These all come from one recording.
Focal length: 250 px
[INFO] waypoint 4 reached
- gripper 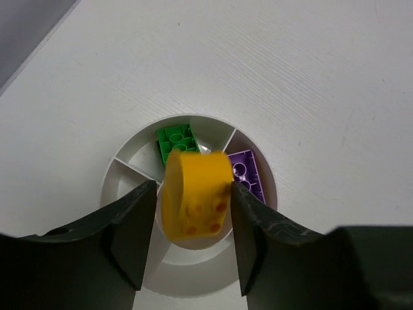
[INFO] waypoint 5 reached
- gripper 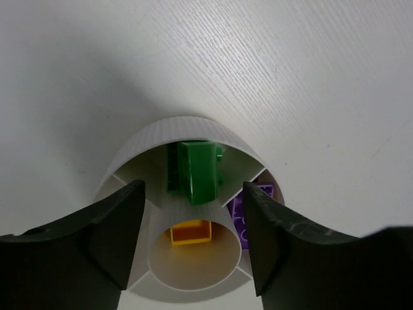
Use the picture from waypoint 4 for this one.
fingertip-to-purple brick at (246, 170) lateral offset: Right: 5 cm
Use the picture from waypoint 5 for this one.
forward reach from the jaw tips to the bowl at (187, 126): 5 cm
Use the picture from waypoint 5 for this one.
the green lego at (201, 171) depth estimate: 15 cm
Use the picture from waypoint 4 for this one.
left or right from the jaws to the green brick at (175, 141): Left
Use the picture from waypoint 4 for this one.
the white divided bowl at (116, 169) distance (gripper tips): 9 cm
